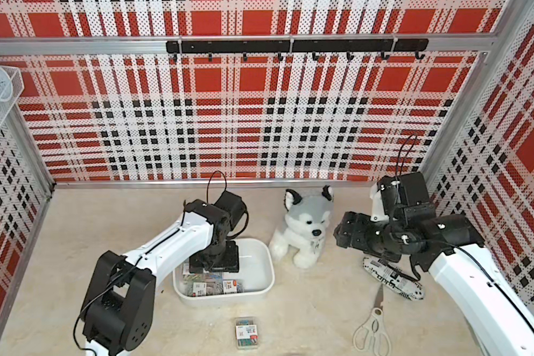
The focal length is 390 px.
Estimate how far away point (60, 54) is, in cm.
95.3
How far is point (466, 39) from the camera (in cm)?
91.1
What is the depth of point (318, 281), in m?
1.029
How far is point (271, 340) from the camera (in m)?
0.917
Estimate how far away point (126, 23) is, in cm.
89.2
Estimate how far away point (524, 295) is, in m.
0.870
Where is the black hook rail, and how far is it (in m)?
(314, 48), 0.912 m
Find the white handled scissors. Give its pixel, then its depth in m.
(375, 331), 0.923 m
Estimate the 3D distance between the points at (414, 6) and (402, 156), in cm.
46.0
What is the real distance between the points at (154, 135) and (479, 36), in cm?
84.8
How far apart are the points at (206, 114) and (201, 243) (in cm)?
53.9
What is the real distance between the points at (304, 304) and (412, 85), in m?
0.632
